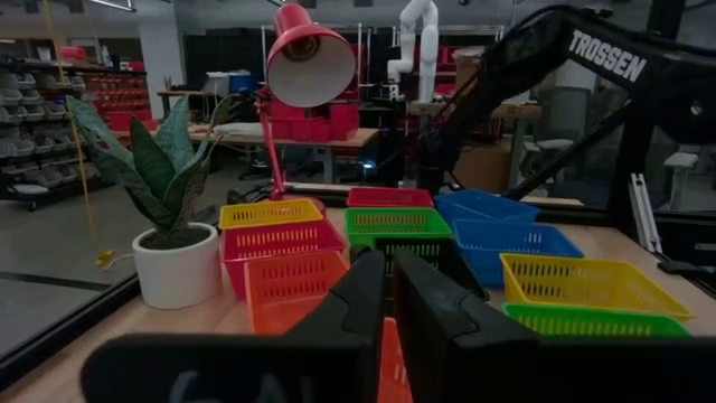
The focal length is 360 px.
Input: Please estimate the fingertips' distance from the green basket at (553, 320).
1. 1.436 meters
2. 0.661 meters
3. 0.305 meters
Output: 3
Input: Estimate the sideways and vertical offset of the yellow basket at (548, 280) from the gripper's line of sight.
1. 0.225 meters to the left and 0.187 meters down
2. 0.225 meters to the right and 0.187 meters up
3. 0.225 meters to the left and 0.187 meters up
4. 0.225 meters to the right and 0.187 meters down
Output: 4
Input: How far forward until the jaws are level with the yellow basket at (548, 280)?
1. 0.519 meters
2. 0.171 meters
3. 0.905 meters
4. 0.298 meters
Output: 4
